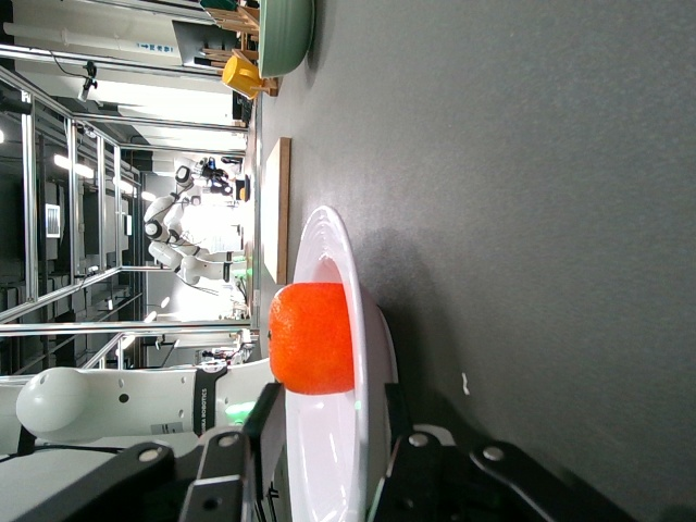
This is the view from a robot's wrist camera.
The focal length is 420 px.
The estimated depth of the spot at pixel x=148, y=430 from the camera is 71.5 centimetres.
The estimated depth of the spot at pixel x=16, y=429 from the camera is 67.0 centimetres.
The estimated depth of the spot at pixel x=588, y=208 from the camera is 10.3 centimetres.
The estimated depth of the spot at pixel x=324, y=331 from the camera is 20.9 centimetres.
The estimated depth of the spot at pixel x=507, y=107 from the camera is 13.4 centimetres.
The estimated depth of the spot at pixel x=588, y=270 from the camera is 10.2 centimetres.
